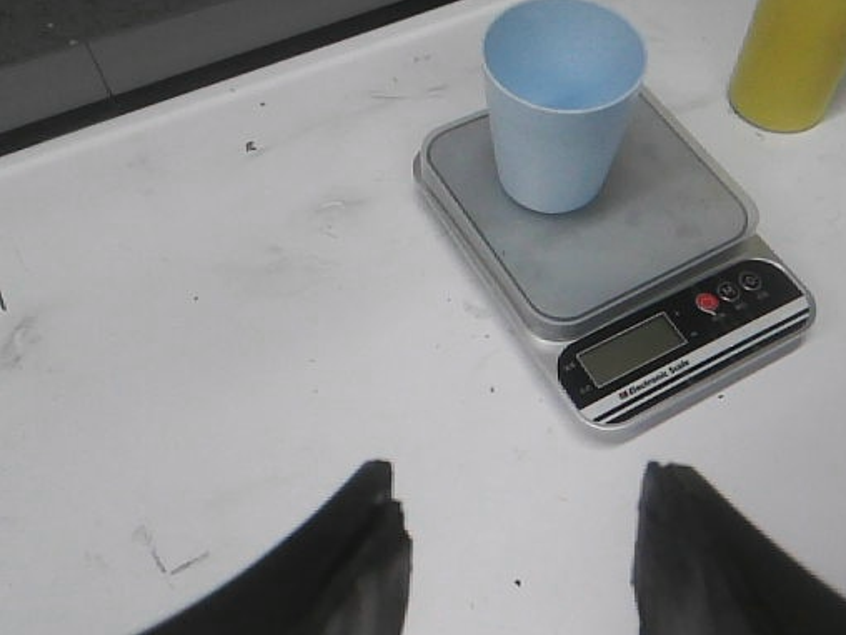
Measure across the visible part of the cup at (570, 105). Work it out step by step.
Physical size ~ 6.5 cm
Edge pixels: (487, 105), (632, 105)
Size in pixels = 632 - 487 = 145 px
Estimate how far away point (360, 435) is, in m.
0.395
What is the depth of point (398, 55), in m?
0.537
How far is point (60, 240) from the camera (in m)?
0.445
